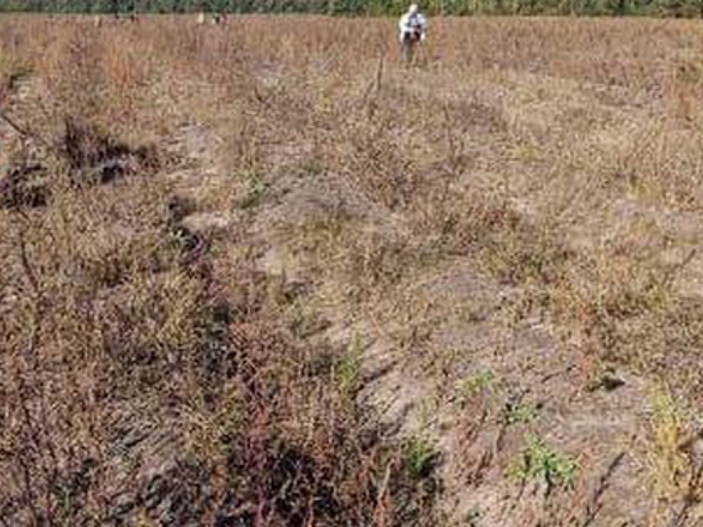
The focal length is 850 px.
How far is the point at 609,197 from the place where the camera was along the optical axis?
7.01 metres

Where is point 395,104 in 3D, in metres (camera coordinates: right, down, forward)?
(0.54, -2.07, 11.31)

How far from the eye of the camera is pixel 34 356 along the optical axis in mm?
3255

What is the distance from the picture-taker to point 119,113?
10.5 metres

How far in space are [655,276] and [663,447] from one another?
2108 mm

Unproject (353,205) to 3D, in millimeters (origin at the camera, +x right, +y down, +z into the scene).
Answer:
(-3, -430, 6396)

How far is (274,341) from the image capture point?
387 cm

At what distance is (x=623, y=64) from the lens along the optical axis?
1643 cm

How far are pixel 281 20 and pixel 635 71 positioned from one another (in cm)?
2263

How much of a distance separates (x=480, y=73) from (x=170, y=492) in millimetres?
14713

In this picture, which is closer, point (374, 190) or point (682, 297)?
point (682, 297)

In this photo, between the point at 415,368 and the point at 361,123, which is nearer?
the point at 415,368

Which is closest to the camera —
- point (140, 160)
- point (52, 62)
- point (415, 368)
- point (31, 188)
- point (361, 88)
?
point (415, 368)

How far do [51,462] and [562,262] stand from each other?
3447 millimetres

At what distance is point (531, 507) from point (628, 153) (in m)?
5.73

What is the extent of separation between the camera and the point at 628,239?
18.9 feet

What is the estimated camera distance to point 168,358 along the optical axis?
353 centimetres

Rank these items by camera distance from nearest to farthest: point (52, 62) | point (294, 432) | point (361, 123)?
point (294, 432)
point (361, 123)
point (52, 62)

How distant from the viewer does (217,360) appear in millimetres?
3688

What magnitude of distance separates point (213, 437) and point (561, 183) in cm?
485

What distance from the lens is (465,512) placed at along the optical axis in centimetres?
302

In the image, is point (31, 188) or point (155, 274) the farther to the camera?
point (31, 188)

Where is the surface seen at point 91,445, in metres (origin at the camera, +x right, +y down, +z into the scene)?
(-0.85, 0.60, 2.76)
